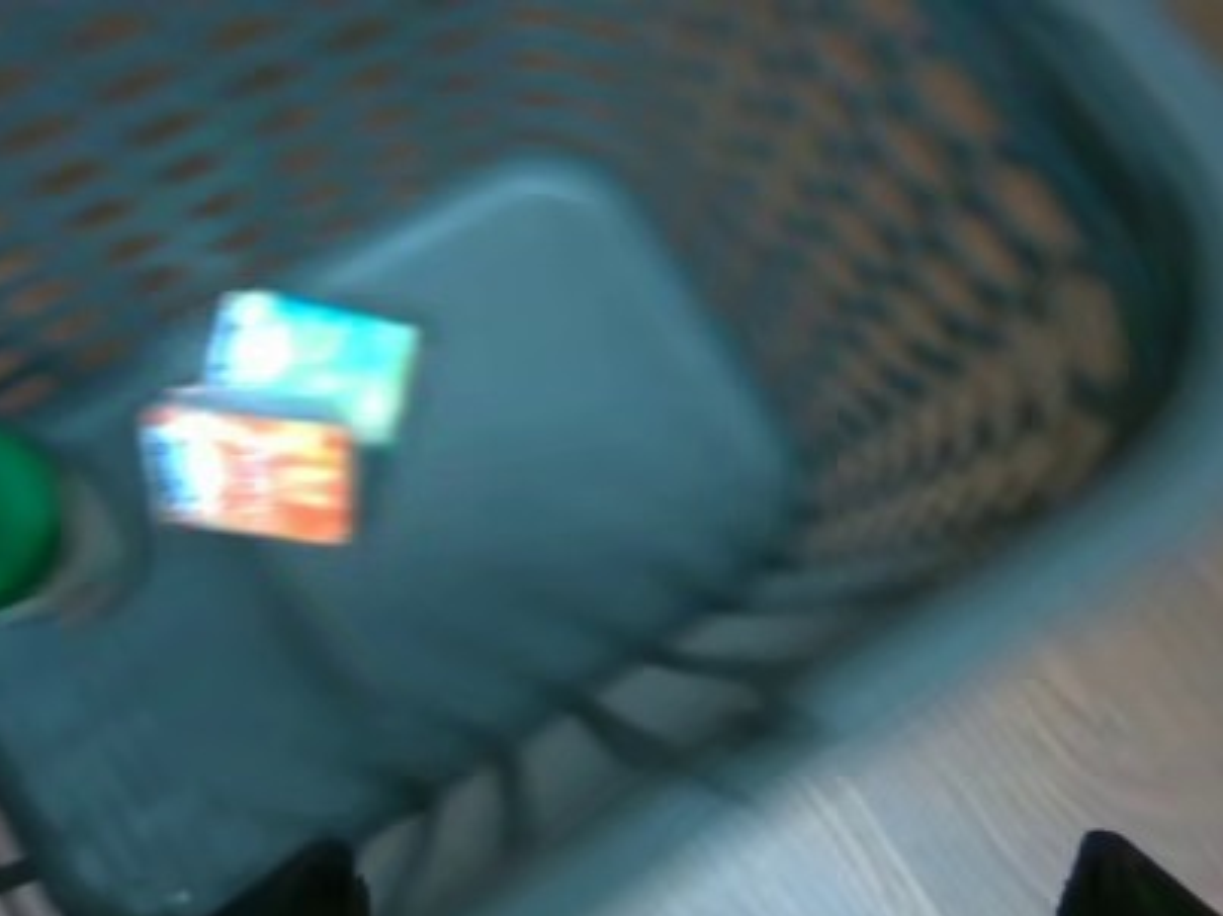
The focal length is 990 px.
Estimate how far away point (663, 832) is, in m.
0.181
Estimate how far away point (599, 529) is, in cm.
43.9
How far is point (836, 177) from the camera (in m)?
0.316
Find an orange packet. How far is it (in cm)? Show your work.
Position in the image: (250, 471)
Endpoints: (239, 533), (255, 416)
Apparent size = sqrt((255 - 239)^2 + (533 - 416)^2) = 118 px
Real size: about 4.9 cm
Depth = focal length * real size / apparent size = 990 * 4.9 / 118 = 41.1 cm
